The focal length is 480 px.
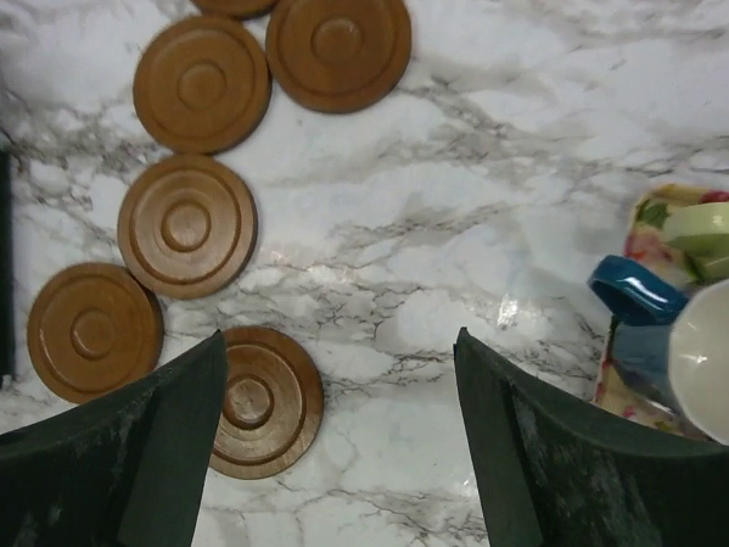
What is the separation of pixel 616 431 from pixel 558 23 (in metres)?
0.353

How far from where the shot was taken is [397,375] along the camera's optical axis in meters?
0.340

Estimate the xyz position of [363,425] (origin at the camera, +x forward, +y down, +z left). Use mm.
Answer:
(340, 109, 1)

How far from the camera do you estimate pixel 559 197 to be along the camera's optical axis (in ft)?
1.100

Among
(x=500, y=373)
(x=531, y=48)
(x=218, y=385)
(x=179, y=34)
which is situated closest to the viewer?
(x=500, y=373)

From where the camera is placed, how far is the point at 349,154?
0.357 m

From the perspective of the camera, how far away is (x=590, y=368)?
0.324 m

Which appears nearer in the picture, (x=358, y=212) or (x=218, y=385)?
(x=218, y=385)

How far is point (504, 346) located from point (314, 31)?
27.0cm

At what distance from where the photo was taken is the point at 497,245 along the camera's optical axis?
338mm

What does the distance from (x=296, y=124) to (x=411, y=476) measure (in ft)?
0.889

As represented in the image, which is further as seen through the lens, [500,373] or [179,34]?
[179,34]

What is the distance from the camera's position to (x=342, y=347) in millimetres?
346

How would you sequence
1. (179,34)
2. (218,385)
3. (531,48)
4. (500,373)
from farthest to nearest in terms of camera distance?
(179,34) → (531,48) → (218,385) → (500,373)

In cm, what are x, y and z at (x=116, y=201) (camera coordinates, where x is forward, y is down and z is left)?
(37.8, -5.7, 19.8)

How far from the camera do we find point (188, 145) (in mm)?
362

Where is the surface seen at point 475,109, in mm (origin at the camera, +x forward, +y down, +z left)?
(347, -119, -80)

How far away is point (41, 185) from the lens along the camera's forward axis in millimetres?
387

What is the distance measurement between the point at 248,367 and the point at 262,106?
19.3 centimetres

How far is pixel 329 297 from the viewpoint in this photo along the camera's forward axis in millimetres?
350

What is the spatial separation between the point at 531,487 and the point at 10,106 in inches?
19.14

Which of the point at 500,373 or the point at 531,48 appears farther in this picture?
the point at 531,48

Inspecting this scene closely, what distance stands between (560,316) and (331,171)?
19.3 centimetres
